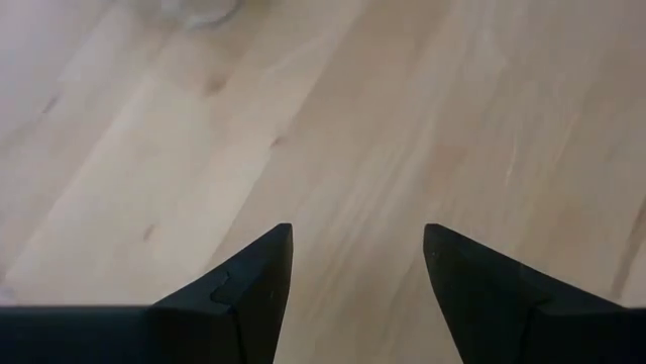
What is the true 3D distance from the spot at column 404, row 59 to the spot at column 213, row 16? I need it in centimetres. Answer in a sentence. The spot at column 404, row 59 and the spot at column 213, row 16 sit about 11.8 centimetres from each other.
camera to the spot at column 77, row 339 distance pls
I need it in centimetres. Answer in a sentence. In camera coordinates, the spot at column 77, row 339 has a depth of 3.6 centimetres.
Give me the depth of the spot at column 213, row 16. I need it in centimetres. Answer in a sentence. From where the picture was taken, the spot at column 213, row 16 is about 19.8 centimetres away.
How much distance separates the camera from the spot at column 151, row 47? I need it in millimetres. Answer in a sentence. Relative to the camera, the spot at column 151, row 47 sits at a depth of 195 millimetres.
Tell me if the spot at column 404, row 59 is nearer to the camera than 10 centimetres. no
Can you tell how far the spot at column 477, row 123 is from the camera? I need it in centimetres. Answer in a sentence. The distance between the lens and the spot at column 477, row 123 is 18.0 centimetres.
